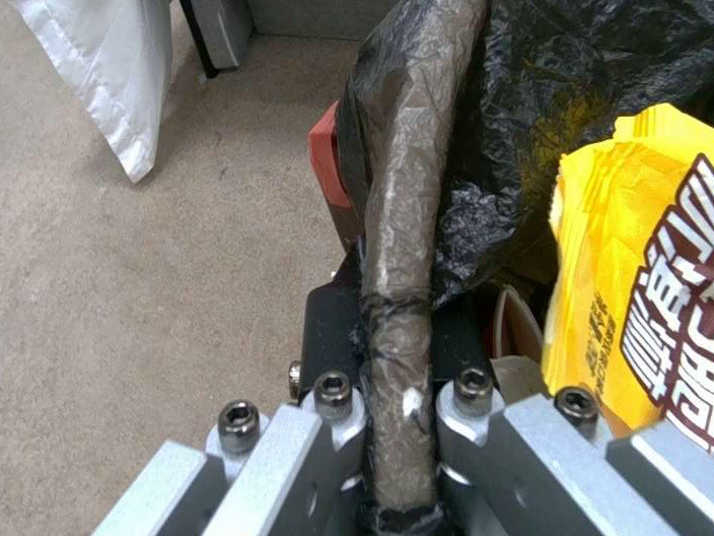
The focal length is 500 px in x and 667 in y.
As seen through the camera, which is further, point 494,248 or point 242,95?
point 242,95

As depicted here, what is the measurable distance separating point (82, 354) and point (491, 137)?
26.06 inches

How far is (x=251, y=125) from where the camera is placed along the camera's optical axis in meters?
0.811

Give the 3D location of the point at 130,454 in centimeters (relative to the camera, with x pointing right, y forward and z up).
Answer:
(-26.6, 57.8, -16.3)

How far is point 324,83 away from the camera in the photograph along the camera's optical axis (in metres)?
0.836

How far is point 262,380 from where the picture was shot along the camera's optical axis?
604 mm

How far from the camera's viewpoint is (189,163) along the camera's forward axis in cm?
79.3

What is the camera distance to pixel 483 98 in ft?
0.459

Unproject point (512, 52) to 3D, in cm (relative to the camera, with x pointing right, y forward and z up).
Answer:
(4.4, 13.9, 4.6)

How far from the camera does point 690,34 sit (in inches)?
5.46

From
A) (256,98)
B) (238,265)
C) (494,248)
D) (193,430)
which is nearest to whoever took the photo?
(494,248)

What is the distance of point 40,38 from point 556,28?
741mm

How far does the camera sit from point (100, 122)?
0.726 metres

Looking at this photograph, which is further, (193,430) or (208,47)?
(208,47)

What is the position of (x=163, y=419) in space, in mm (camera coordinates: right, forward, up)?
(-232, 594, -136)

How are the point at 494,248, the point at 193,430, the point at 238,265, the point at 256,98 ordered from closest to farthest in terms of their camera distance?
the point at 494,248, the point at 193,430, the point at 238,265, the point at 256,98

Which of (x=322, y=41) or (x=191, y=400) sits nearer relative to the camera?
(x=191, y=400)

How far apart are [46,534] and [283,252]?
36.8 centimetres

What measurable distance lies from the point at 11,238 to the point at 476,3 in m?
0.868

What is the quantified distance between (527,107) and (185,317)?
59.4cm

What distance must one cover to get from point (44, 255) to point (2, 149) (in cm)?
27.1

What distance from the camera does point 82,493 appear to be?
0.563m

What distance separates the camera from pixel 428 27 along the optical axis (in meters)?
0.131
